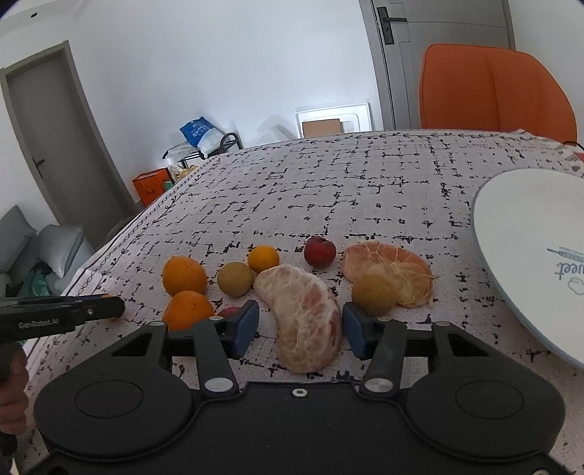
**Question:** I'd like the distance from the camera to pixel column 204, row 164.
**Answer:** 20.3 inches

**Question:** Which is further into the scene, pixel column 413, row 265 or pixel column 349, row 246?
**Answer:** pixel column 349, row 246

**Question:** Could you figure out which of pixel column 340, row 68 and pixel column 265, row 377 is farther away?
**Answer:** pixel column 340, row 68

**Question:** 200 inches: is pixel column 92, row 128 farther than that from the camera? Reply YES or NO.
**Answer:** NO

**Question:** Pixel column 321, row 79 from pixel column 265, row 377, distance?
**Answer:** 66.7 inches

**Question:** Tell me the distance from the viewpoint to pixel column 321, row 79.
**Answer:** 57.3 inches

